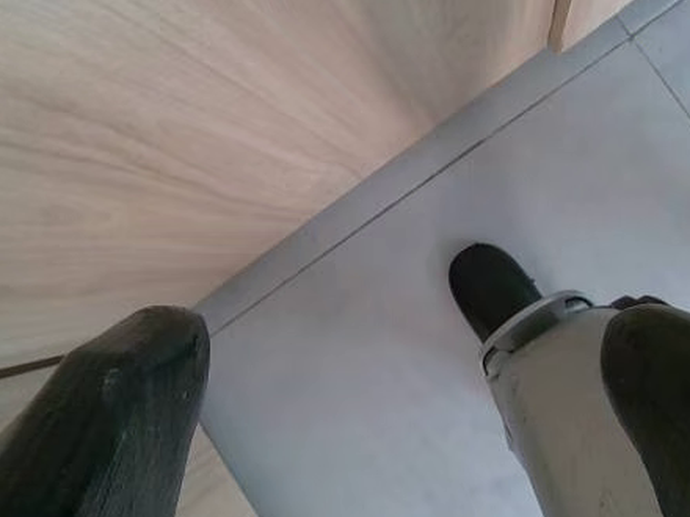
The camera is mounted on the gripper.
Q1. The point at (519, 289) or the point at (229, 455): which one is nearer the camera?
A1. The point at (519, 289).

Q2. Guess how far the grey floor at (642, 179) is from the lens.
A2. ~587 mm.

